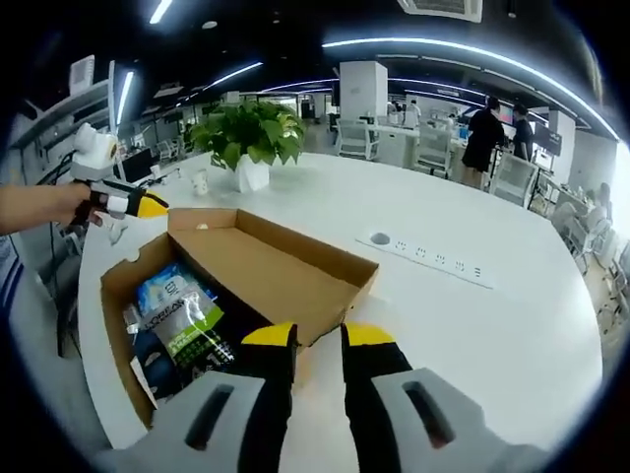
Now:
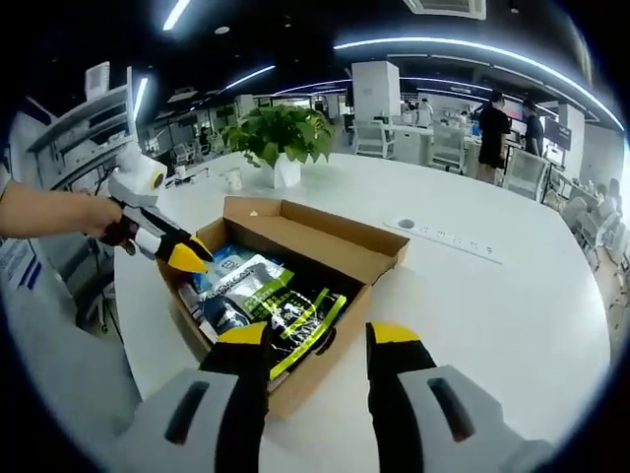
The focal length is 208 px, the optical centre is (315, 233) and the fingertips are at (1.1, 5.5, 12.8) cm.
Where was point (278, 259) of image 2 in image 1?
[212, 291]
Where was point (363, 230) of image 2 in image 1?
[325, 251]
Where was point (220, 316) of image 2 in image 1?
[149, 354]
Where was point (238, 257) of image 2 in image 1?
[181, 279]
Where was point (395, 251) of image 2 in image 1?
[360, 282]
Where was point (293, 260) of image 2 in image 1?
[226, 295]
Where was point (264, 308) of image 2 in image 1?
[189, 352]
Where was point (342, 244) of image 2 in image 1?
[300, 268]
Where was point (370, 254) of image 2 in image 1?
[331, 283]
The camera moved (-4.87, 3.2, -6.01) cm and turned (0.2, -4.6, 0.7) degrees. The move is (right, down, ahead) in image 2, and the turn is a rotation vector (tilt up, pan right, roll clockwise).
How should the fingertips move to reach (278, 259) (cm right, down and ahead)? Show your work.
Same point in image 1: (212, 291)
Lens distortion: too large to triangulate
Depth ~ 28.5 cm
Right of the camera ~ -5.3 cm
Down from the camera ~ 3.7 cm
Offset = (right, down, depth) - fingertips = (-5.3, 3.7, 28.5) - (1.1, 5.5, 12.8) = (-6.4, -1.8, 15.7) cm
If I closed now, would that point be between the fingertips? no
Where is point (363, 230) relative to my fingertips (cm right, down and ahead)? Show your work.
Same point in image 1: (325, 251)
Lens distortion: small
With the camera's turn undone = (325, 251) rotated by (-0.2, 4.6, -0.7) degrees = (342, 252)
Shift in y = 252 - 230 = 22 px
Pixels from centre = 252 - 233 = 19 px
Depth = (focal length * move down - pixels from centre * move ahead) / shift = (208 * 3.2 - 19 * (-6.01)) / 22 = (665.6 - (-114.19)) / 22 = 779.79 / 22 = 35.4 cm
Right of the camera ~ 8.4 cm
Down from the camera ~ -0.6 cm
Offset = (right, down, depth) - fingertips = (8.4, -0.6, 35.4) - (1.1, 5.5, 12.8) = (7.3, -6.1, 22.6) cm
If I closed now, would that point be between the fingertips? no
